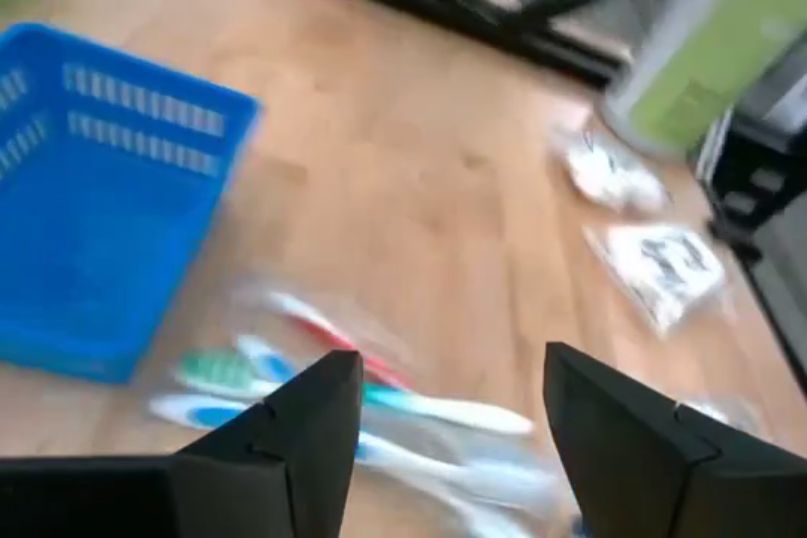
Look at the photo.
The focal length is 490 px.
**To get the blue tray @ (84, 141) out of the picture by the longest sideways route, do I slide it left or right?**
Right.

**If the camera had to dodge the blue tray @ (84, 141), which way should it dodge, right or left?**
Right.

